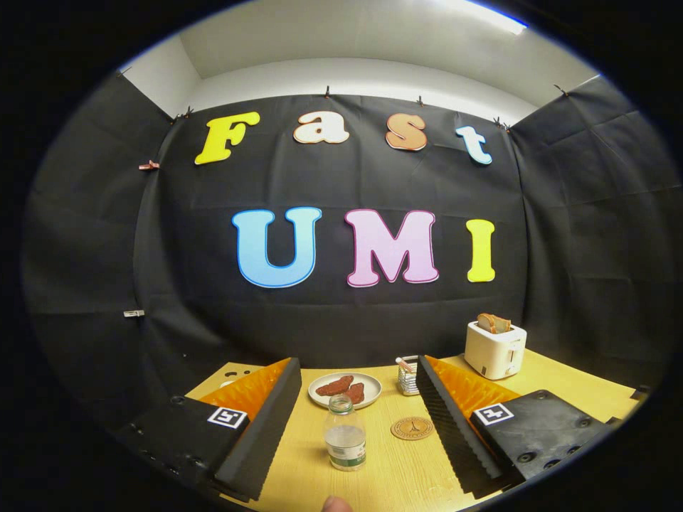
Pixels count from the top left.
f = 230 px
From where the camera is, is the round coaster located at (x=412, y=427) the more distant one compared to the surface at (x=284, y=275)?
no
Which of the plate located at (x=317, y=390) and the white toaster located at (x=496, y=348) is at the greater distance from the camera?
the plate
Give me the depth of the surface at (x=207, y=284). I need it in centimeters. No need to be exact. Write numbers in words.
seventy-three centimetres
